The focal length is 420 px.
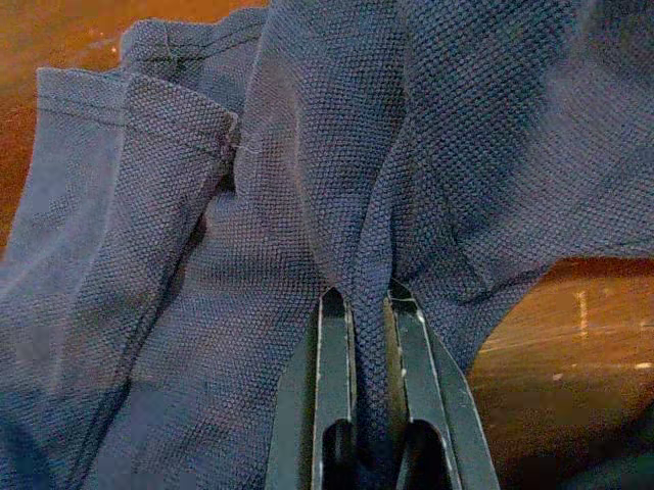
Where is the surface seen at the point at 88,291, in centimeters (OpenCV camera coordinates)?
(-7.1, 1.4, 12.2)

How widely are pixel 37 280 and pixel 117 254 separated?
0.034 metres

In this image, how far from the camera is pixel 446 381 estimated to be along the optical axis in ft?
0.231

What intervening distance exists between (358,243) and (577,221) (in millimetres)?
48

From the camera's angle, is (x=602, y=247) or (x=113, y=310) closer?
(x=602, y=247)

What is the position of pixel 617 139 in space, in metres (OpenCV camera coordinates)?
(0.063, -0.023, 0.091)

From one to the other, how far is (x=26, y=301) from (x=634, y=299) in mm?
175

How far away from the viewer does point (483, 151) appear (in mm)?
89

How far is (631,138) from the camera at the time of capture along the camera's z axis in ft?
0.298

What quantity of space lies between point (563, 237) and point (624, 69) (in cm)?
3.9

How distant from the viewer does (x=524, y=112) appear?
8.6cm

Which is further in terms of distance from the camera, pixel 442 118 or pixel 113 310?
pixel 113 310

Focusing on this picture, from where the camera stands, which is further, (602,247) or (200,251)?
(200,251)

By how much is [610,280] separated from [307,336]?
80mm

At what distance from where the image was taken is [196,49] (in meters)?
0.148

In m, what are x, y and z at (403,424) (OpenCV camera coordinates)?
(0.012, 0.030, 0.068)

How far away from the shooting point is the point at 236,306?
114mm

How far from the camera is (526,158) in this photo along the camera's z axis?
91mm

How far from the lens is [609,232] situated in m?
0.089

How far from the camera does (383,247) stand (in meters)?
0.091
